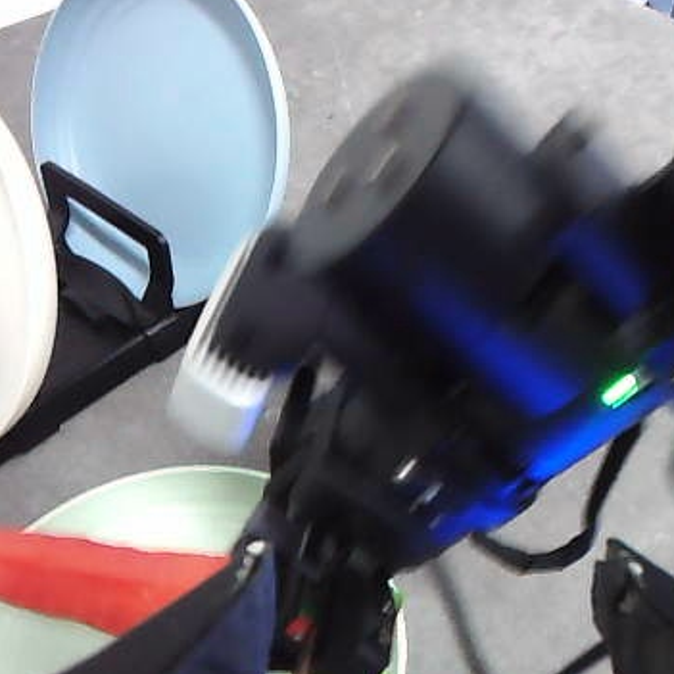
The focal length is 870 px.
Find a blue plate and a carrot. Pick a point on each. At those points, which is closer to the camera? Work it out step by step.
Blue plate: at (158, 87), depth ≈ 52.0 cm
Carrot: at (110, 586), depth ≈ 28.5 cm
Comparison: 28.5 < 52.0
Answer: carrot
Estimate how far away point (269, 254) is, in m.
0.217
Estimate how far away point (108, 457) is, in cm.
48.1
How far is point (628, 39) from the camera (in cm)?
84.7
